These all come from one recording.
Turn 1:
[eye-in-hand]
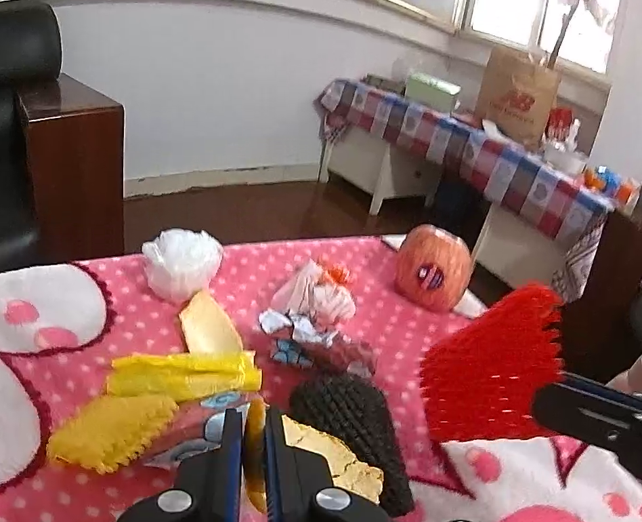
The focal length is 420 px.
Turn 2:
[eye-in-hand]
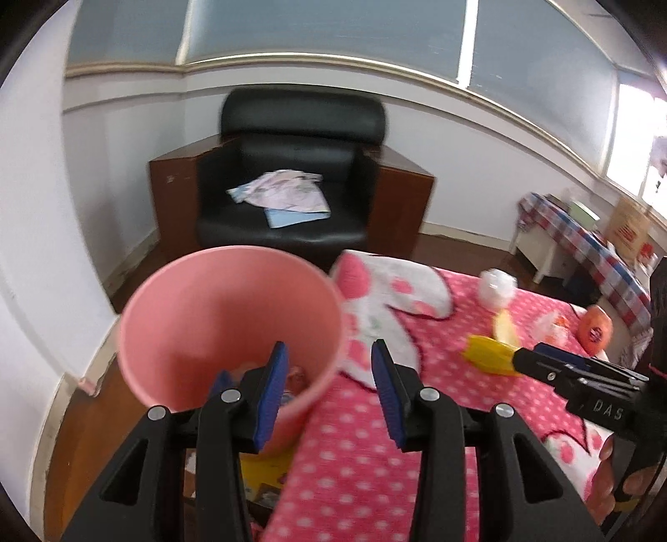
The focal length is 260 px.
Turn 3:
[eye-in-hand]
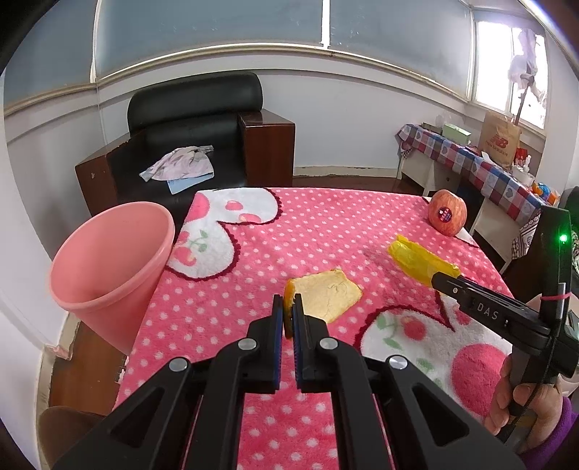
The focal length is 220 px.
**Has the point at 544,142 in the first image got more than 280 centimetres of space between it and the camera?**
Nope.

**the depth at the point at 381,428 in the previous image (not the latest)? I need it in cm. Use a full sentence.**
The camera depth at the point at 381,428 in the previous image (not the latest) is 19 centimetres.

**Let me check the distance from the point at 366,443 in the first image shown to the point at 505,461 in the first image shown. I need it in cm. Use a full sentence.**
The distance from the point at 366,443 in the first image shown to the point at 505,461 in the first image shown is 13 centimetres.

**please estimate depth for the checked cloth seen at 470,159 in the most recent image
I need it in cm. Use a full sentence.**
From where the picture was taken, the checked cloth seen at 470,159 in the most recent image is about 99 centimetres away.

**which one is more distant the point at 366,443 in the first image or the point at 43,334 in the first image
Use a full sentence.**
Of the pair the point at 366,443 in the first image and the point at 43,334 in the first image, the one farther out is the point at 43,334 in the first image.

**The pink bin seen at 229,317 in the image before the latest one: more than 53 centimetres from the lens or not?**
Nope.

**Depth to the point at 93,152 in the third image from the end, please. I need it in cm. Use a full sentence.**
The range from the camera to the point at 93,152 in the third image from the end is 66 centimetres.

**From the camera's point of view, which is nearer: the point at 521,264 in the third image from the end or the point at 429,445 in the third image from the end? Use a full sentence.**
Between the point at 521,264 in the third image from the end and the point at 429,445 in the third image from the end, the lens is nearest to the point at 429,445 in the third image from the end.

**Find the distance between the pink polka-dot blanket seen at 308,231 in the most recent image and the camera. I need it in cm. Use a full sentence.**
Seen from the camera, the pink polka-dot blanket seen at 308,231 in the most recent image lies at a depth of 32 centimetres.

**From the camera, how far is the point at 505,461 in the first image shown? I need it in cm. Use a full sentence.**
The camera depth at the point at 505,461 in the first image shown is 27 centimetres.

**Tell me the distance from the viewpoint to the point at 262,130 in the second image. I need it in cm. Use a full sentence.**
By my estimate, the point at 262,130 in the second image is 102 centimetres from the camera.

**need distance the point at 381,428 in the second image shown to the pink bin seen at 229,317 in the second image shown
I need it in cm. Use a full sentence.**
The real-world distance between the point at 381,428 in the second image shown and the pink bin seen at 229,317 in the second image shown is approximately 24 centimetres.

